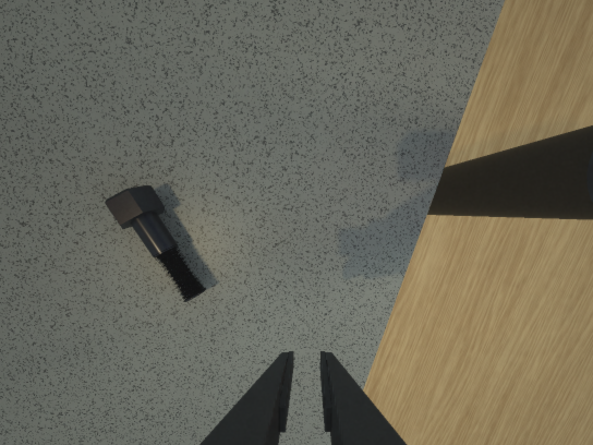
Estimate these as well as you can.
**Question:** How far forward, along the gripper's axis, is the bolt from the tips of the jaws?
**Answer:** 0.08 meters

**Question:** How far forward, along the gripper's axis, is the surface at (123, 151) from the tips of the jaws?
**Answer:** 0.09 meters

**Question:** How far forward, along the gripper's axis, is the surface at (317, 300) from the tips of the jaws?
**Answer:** 0.11 meters

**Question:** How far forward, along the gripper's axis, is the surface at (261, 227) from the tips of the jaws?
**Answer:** 0.11 meters

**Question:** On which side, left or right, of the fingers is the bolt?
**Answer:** left

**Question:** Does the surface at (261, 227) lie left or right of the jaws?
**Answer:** left

